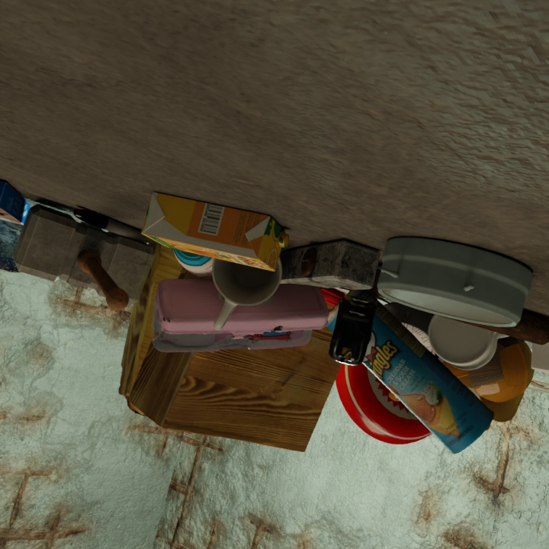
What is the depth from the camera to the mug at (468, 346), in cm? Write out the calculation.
Opposite edges: (427, 331), (495, 351)
True size parallel to the image plane ≈ 8.6 cm
Apparent size = √((495 − 427)² + (351 − 331)²) = 71 px
Focal length ≈ 700 px
Depth = focal length × true size ÷ apparent size = 700 × 8.6 ÷ 71 = 84.8 cm
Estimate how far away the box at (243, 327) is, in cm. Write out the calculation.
Opposite edges: (153, 315), (328, 315)
True size parallel to the image plane ≈ 20.9 cm
Apparent size = 328 − 153 = 175 px
Depth = focal length × true size ÷ apparent size = 700 × 20.9 ÷ 175 = 83.6 cm
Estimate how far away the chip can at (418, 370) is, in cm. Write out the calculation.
Opposite edges: (371, 331), (480, 437)
True size parallel to the image plane ≈ 18.7 cm
Apparent size = √((480 − 371)² + (437 − 331)²) = 152 px
Depth = focal length × true size ÷ apparent size = 700 × 18.7 ÷ 152 = 86.1 cm
